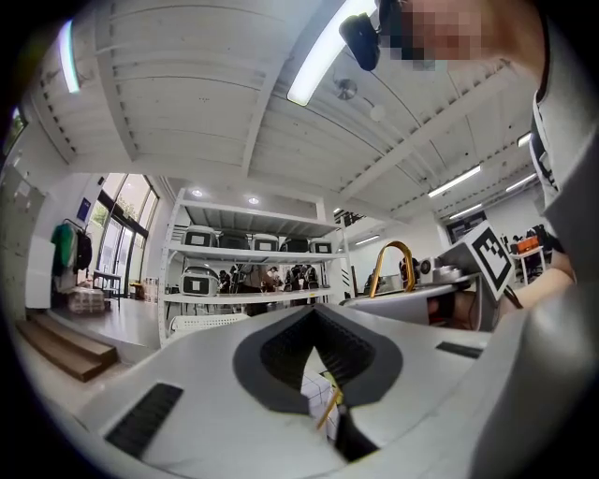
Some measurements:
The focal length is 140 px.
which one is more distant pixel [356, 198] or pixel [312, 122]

Pixel [356, 198]

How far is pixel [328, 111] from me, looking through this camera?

1.24 m

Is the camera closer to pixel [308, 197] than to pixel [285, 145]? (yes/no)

No

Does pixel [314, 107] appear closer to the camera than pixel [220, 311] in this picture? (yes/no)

Yes

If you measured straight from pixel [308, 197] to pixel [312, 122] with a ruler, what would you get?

1.29 m

